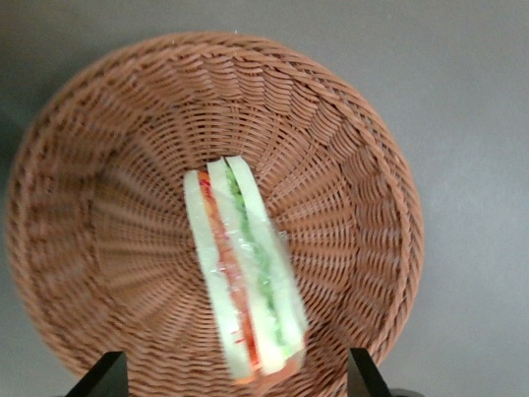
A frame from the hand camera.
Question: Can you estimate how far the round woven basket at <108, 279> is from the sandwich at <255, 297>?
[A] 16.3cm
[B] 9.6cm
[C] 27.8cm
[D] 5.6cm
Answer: [A] 16.3cm

